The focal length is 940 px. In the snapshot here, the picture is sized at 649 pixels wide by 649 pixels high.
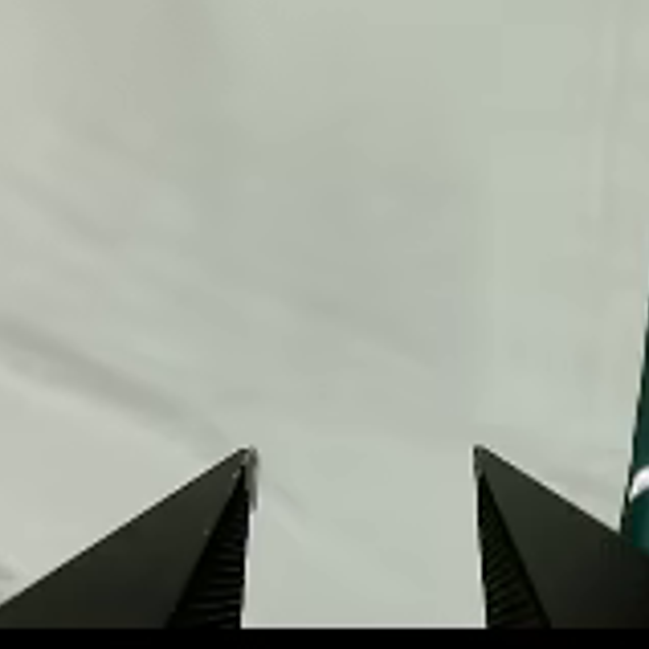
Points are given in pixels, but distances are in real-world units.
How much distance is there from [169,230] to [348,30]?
101mm

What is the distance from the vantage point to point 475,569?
1.119ft

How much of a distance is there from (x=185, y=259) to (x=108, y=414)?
0.273 feet

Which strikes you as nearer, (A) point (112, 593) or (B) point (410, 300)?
(A) point (112, 593)

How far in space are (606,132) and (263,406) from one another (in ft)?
0.522

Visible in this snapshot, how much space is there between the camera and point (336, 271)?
1.070 ft

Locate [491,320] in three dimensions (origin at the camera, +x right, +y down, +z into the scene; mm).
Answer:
(55, -1, 309)

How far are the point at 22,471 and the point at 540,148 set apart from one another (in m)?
0.272

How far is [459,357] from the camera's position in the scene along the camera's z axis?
31.8cm

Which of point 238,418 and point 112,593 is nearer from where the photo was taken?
point 112,593

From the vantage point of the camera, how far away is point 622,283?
0.289m

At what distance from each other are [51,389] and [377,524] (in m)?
0.152

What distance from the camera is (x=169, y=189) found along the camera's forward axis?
34.3 centimetres

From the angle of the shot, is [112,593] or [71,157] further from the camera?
[71,157]

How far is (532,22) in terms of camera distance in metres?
0.276

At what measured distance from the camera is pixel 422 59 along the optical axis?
0.292 meters

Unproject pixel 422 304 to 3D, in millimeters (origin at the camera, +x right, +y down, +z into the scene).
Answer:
(33, -7, 317)

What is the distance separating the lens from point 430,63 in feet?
0.954

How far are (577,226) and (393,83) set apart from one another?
7.3 cm

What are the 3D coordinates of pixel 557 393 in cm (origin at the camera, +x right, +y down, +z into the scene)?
(7.6, 2.3, 30.8)

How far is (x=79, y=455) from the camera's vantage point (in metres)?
0.404
